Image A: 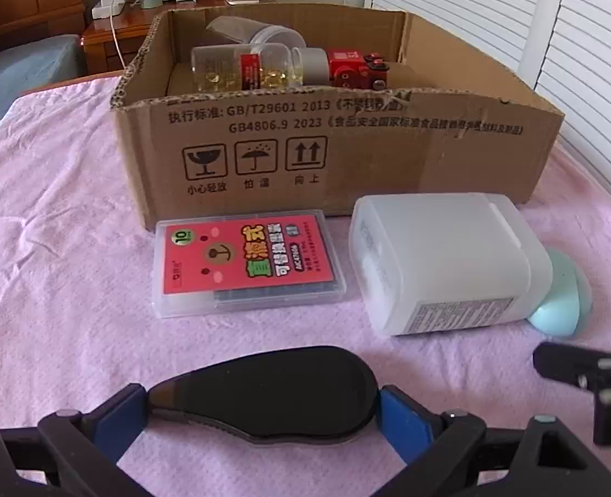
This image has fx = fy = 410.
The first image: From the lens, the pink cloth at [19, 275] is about 18 centimetres away.
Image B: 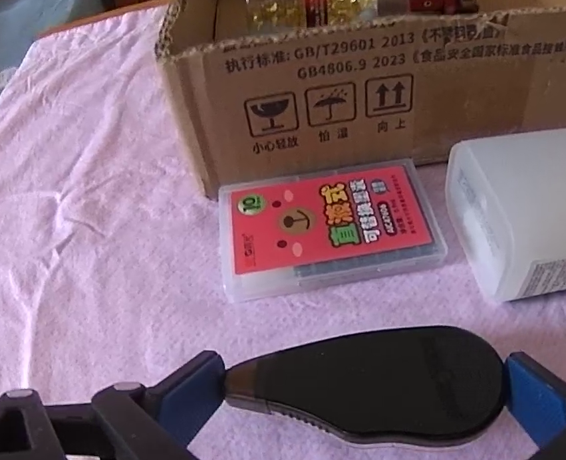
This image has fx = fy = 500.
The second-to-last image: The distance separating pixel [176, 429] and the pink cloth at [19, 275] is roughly 13 centimetres.
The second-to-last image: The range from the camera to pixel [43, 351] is 15 centimetres.
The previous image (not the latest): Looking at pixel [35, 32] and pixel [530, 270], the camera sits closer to pixel [530, 270].
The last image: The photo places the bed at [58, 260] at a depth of 21 centimetres.
